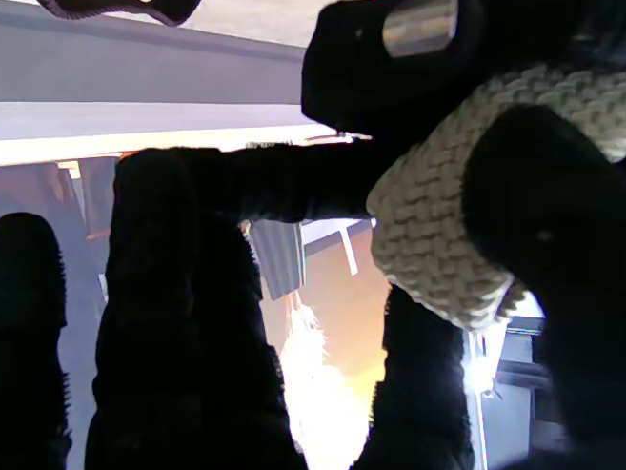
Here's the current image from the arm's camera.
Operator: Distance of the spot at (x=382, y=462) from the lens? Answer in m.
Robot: Approximately 0.107 m.
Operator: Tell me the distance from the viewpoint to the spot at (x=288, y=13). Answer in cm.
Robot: Approximately 58.3 cm.
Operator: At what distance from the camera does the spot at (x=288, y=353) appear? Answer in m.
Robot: Approximately 0.687 m.
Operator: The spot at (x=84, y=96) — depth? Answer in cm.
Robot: Approximately 45.1 cm.
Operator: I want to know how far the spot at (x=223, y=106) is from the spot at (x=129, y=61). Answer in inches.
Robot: Approximately 5.8 in.
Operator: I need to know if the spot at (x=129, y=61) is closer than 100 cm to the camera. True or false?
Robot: True.
